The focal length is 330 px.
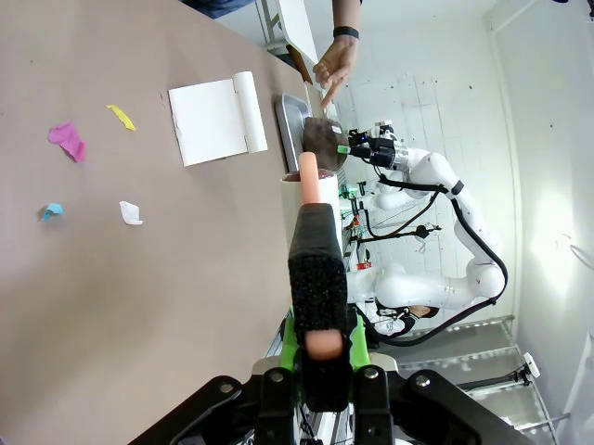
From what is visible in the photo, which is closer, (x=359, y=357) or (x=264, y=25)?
(x=359, y=357)

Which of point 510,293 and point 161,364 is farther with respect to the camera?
point 510,293

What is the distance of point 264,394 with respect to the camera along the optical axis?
0.090 meters

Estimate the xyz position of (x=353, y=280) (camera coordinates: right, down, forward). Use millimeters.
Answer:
(166, 133, 1109)

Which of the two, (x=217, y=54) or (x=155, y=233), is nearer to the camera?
(x=155, y=233)

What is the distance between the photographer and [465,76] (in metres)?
3.155

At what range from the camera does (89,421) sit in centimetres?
20.9

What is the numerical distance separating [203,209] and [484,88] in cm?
384.1

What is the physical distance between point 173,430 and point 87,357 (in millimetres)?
214

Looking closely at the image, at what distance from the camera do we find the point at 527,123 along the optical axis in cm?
271.8

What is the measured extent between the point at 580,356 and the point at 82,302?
3.207m

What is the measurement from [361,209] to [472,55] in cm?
250.4

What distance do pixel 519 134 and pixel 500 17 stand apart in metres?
1.304

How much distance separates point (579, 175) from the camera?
1.942m

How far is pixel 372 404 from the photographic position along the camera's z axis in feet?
0.273

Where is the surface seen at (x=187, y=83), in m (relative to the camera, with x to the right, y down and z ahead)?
(-0.163, -0.222, 0.420)

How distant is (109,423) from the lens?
22.9 cm

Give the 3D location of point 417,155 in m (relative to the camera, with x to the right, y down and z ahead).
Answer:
(0.345, -0.261, 0.958)

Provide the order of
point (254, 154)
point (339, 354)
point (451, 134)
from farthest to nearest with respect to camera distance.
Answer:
point (451, 134) → point (254, 154) → point (339, 354)

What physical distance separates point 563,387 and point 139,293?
11.376 feet

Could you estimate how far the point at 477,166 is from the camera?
345.2 cm

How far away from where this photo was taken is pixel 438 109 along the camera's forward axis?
339.1 cm

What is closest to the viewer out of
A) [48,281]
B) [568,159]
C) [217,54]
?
[48,281]
